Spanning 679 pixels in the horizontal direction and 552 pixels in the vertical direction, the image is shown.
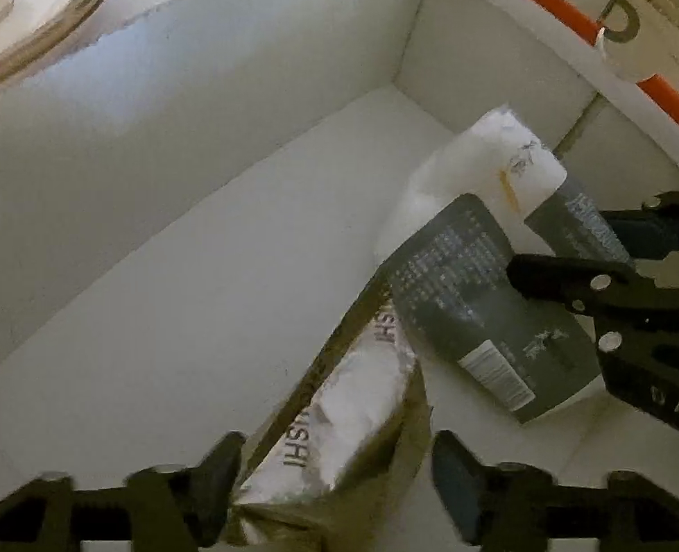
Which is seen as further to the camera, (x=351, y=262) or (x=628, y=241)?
(x=351, y=262)

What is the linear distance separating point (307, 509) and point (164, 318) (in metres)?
0.111

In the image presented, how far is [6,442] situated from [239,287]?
117 mm

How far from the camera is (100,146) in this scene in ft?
0.509

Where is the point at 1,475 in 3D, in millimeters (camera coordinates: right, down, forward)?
(-120, 67, 145)

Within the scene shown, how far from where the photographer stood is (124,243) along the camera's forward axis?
0.204 meters

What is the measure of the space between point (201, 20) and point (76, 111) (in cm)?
4.9

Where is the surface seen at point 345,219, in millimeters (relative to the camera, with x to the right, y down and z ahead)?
(3, -26, 239)

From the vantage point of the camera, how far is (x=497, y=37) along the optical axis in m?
0.214

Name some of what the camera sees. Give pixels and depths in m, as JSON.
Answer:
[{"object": "silver foil packet", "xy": [347, 412], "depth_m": 0.133}]

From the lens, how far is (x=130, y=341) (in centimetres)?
19.5

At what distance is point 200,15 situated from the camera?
0.148 m

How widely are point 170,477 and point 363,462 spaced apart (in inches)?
2.17

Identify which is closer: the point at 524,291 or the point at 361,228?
the point at 524,291

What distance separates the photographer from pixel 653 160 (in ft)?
0.625

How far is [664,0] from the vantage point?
106.7 cm

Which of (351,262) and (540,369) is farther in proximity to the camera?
(351,262)

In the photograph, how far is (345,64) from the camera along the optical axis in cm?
23.7
